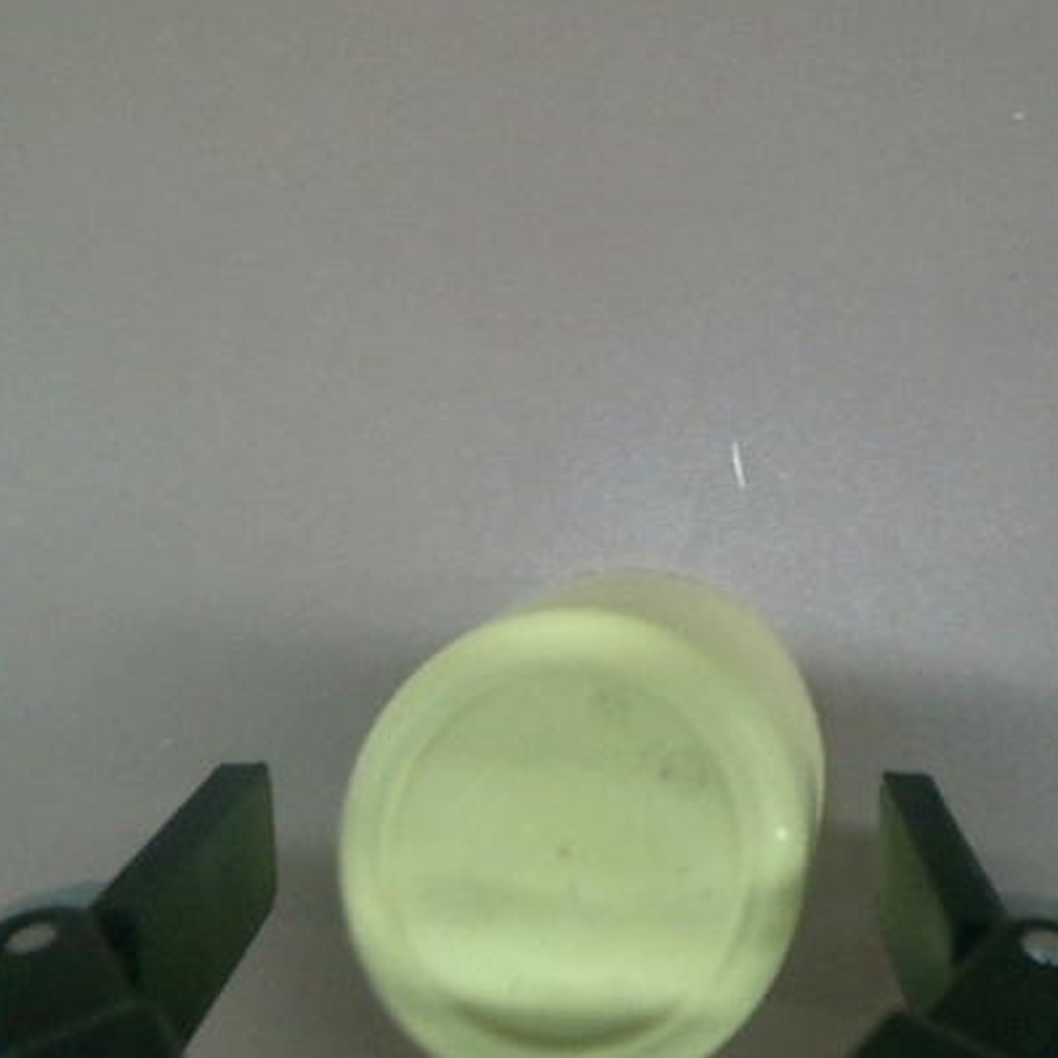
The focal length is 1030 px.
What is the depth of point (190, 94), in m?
0.235
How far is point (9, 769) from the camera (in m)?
0.207
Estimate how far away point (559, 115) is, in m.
0.228
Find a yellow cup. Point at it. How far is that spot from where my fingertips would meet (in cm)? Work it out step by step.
Where the fingertips would meet: pixel (585, 798), depth ≈ 16.4 cm
Yellow cup: pixel (583, 804), depth ≈ 11.9 cm
Forward = object depth - fingertip depth = 11.9 - 16.4 = -4.5 cm
Right of the fingertips ≈ 0.3 cm
Down from the fingertips ≈ -1.6 cm
Distance = sqrt(forward^2 + right^2 + down^2) = sqrt((-4.5)^2 + 0.3^2 + (-1.6)^2) = 4.8 cm
